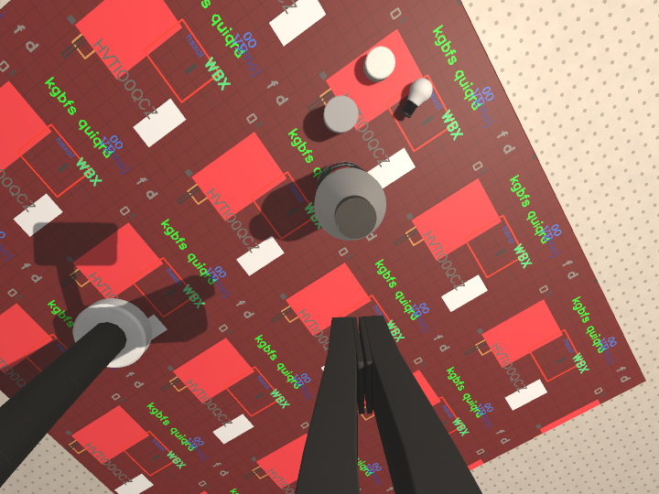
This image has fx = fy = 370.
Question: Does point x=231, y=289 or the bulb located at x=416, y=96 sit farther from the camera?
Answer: Point x=231, y=289

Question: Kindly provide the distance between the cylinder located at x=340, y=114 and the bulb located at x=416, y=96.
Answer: 0.087 metres

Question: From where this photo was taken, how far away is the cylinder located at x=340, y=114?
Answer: 0.368 metres

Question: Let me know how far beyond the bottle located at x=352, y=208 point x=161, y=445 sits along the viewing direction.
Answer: 0.270 metres

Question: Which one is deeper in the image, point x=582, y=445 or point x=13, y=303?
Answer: Point x=582, y=445

